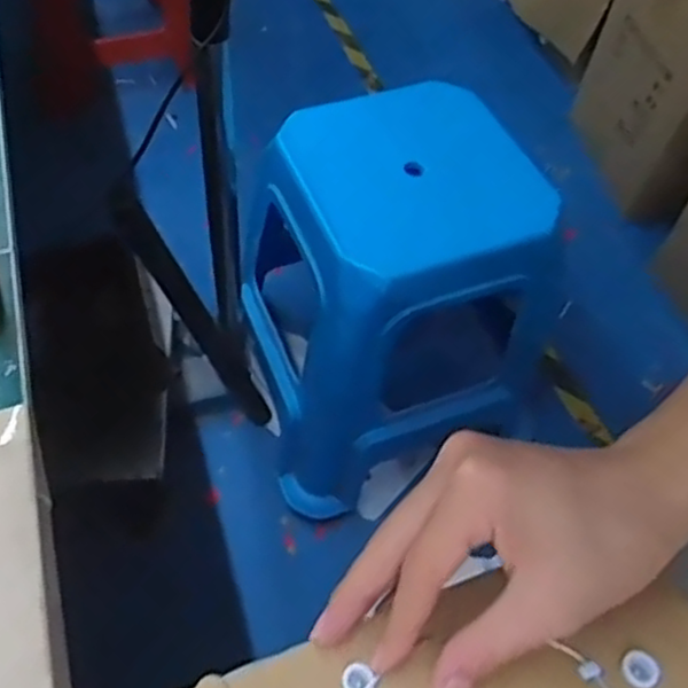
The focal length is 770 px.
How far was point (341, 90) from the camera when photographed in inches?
66.31

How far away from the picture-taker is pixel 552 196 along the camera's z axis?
92.9cm

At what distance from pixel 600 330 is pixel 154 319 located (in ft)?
2.424

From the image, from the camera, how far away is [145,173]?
5.482ft

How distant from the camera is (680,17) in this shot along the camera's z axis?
123.0cm

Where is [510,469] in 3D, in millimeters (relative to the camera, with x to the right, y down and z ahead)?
(63, 45, 322)

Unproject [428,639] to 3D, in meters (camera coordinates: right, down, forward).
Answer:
(0.033, 0.120, 0.358)

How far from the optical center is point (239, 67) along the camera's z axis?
5.260 ft

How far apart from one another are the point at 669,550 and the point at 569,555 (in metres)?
0.037

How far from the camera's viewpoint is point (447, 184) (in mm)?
925

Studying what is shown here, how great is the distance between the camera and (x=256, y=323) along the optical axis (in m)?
1.144

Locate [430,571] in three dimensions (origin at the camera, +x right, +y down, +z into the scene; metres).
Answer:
(0.032, 0.085, 0.329)

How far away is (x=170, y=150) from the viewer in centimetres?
165.0

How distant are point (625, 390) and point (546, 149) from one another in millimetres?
765

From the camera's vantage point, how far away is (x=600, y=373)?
1.348 meters

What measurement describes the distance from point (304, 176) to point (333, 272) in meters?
0.135
